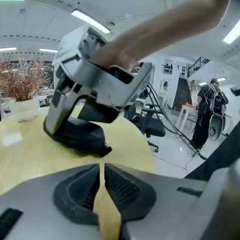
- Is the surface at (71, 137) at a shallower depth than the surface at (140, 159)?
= Yes.
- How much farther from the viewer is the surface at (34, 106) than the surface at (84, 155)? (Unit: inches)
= 2.9
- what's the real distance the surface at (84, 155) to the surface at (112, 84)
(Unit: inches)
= 5.3
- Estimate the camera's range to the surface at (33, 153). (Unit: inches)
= 3.9
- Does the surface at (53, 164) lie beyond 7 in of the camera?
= No.
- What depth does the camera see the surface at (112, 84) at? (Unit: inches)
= 4.2
